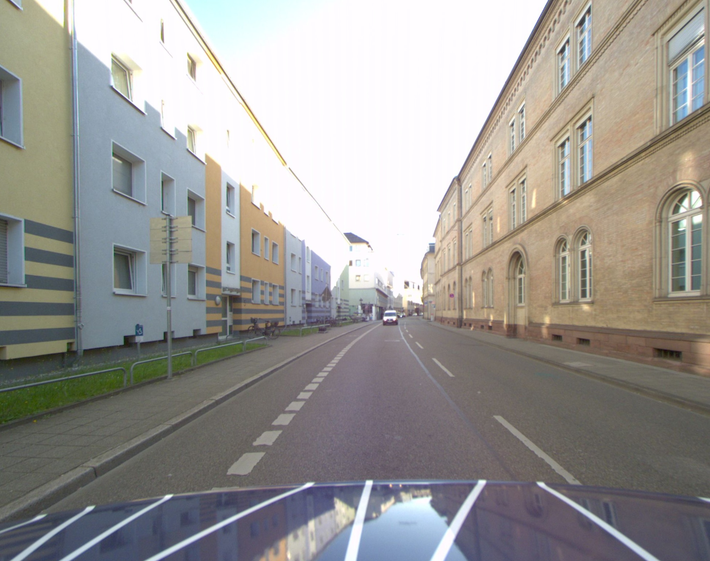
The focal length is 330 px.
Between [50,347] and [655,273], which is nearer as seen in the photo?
[50,347]

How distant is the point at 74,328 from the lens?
7.90m

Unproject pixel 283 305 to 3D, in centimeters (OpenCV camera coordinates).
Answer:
(-500, 182, 2383)

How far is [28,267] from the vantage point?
7.18 metres

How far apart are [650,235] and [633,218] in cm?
86

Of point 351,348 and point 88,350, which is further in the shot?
point 351,348

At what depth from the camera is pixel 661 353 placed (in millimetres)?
7955

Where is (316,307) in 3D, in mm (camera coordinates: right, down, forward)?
(-3663, 2752, 32646)

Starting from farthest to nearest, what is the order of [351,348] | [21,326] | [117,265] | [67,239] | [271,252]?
[271,252] > [351,348] > [117,265] > [67,239] > [21,326]

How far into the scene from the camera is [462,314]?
99.8 feet

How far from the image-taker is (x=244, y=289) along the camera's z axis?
1749 cm

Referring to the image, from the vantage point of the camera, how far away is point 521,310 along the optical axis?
1817 cm

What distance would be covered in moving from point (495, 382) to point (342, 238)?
4061cm

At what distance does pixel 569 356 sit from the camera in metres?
11.1

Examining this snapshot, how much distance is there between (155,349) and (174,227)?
5570mm

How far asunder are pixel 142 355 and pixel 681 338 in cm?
1463

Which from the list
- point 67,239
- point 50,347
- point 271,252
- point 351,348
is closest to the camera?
point 50,347

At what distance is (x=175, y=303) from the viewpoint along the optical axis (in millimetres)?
11881

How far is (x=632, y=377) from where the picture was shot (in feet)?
25.0

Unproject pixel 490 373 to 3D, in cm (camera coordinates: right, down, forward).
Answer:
(364, 251, 854)

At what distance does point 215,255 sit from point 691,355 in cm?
1588

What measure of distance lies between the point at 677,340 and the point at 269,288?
18962mm

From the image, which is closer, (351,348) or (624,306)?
(624,306)
